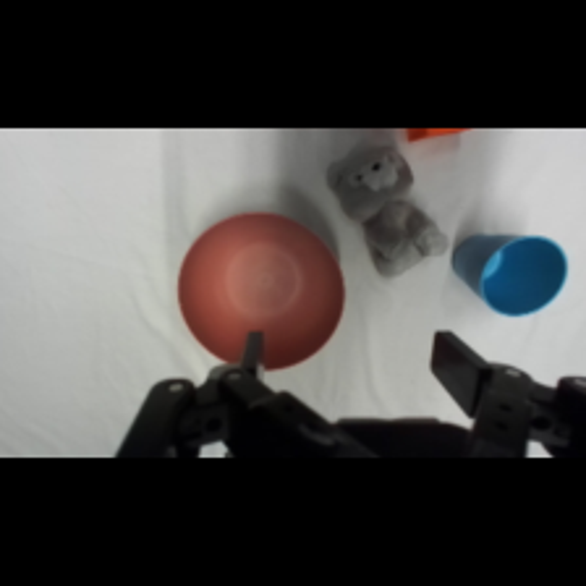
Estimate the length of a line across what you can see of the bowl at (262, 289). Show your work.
Physical size ≈ 17.5 cm
Opposite edges: (202, 234), (317, 348)
Apparent size = √((317 - 202)² + (348 - 234)²) = 162 px
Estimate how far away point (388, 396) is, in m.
0.438
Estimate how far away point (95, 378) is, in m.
0.437
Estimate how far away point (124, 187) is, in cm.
35.9
